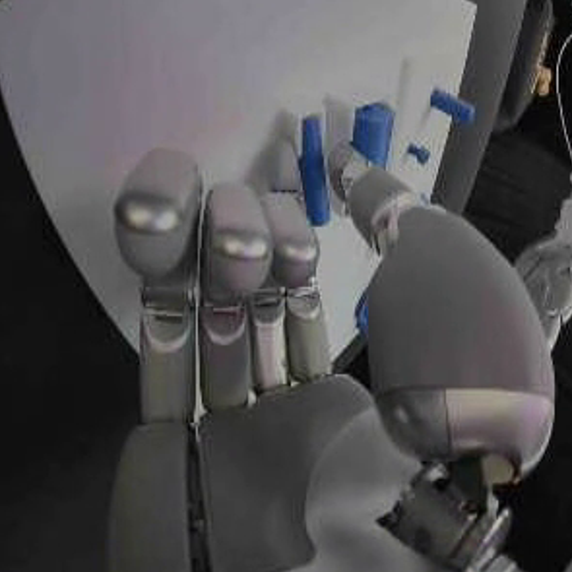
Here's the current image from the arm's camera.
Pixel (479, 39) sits 211 millimeters from the camera.
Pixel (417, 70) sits 163 millimeters from the camera.
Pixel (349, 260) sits 254 millimeters from the camera.
